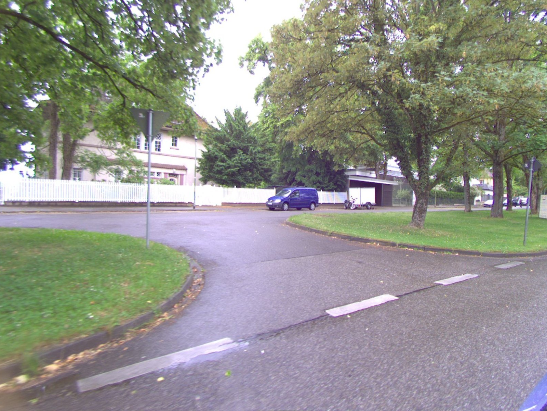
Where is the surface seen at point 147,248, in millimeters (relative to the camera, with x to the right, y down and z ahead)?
(-2722, 898, 7479)

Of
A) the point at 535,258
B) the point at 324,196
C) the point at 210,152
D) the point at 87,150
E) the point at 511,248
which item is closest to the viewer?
the point at 535,258

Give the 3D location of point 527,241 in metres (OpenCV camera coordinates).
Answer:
(9.32, 1.28, 12.09)

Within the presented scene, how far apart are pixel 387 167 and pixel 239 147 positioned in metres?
26.6

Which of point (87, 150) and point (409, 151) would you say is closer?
point (409, 151)

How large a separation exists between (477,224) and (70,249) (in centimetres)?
1832

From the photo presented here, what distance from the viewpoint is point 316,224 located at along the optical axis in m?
13.6

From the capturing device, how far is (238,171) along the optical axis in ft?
94.4

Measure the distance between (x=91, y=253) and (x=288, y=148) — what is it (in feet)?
103

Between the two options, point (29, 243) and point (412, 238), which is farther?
point (412, 238)

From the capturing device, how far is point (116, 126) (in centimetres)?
906

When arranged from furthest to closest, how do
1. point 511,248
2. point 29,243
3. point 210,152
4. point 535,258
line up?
1. point 210,152
2. point 511,248
3. point 535,258
4. point 29,243

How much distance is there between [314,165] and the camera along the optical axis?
3571 cm

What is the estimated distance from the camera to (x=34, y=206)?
63.7 ft

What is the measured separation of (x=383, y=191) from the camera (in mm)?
43614

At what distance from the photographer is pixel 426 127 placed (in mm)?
12980

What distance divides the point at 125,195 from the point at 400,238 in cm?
1846

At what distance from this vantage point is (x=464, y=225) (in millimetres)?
16620

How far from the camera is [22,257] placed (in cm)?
614

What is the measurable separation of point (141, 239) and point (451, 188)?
71.1 m

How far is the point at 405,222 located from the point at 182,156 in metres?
23.0

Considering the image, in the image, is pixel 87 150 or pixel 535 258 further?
pixel 87 150

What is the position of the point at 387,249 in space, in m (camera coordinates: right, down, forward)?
(3.28, 1.22, 9.60)
